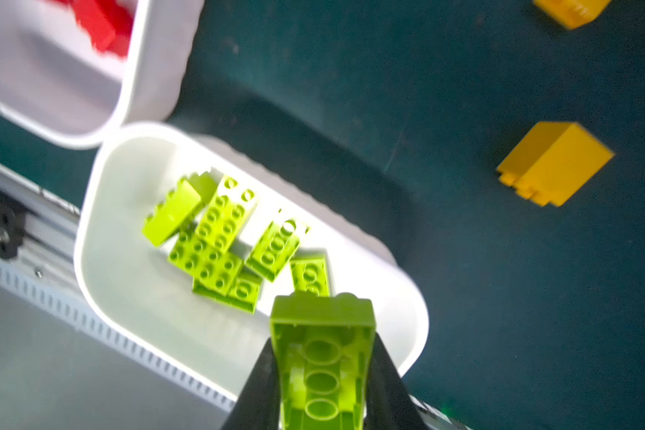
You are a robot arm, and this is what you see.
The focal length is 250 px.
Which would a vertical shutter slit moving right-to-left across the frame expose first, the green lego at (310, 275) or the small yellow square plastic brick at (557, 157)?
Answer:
the small yellow square plastic brick
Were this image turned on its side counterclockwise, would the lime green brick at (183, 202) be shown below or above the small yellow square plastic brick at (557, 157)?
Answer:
below
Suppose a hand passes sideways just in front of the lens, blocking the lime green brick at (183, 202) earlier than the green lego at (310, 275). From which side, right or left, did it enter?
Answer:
left
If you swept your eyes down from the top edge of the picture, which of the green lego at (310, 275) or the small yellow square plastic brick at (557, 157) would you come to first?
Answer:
the small yellow square plastic brick
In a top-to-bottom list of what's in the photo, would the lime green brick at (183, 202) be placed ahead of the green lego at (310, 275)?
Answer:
yes
